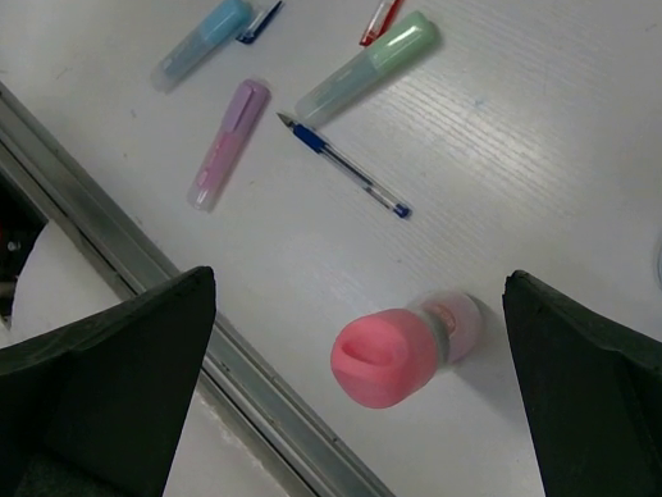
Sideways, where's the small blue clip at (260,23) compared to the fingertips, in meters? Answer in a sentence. Compared with the fingertips, the small blue clip at (260,23) sits off to the side by 0.093 m to the left.
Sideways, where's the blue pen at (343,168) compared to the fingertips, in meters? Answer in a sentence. Compared with the fingertips, the blue pen at (343,168) sits off to the side by 0.020 m to the left.
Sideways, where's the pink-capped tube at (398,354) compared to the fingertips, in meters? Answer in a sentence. Compared with the fingertips, the pink-capped tube at (398,354) sits off to the side by 0.015 m to the right.
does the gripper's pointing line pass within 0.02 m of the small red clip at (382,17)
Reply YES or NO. NO
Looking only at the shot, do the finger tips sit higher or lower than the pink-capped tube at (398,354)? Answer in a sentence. The finger tips are higher in the shot.
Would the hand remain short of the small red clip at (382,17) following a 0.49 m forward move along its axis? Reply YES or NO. NO
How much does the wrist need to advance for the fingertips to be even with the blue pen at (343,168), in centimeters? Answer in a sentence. Moving straight along its axis, the tool tip reaches the level of the blue pen at (343,168) after 18.6 cm.
